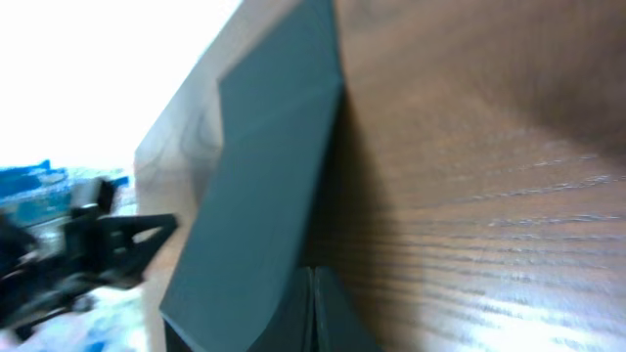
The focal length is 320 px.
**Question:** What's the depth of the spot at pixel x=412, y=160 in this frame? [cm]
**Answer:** 16.3

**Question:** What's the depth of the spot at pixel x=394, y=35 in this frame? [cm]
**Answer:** 16.9

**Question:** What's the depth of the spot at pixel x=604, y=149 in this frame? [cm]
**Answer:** 10.3

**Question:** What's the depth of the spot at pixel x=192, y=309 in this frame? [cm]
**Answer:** 23.6

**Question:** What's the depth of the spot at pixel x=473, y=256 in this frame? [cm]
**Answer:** 13.9

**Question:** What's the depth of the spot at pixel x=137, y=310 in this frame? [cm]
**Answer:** 108.8

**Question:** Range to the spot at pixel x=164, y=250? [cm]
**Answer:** 64.2

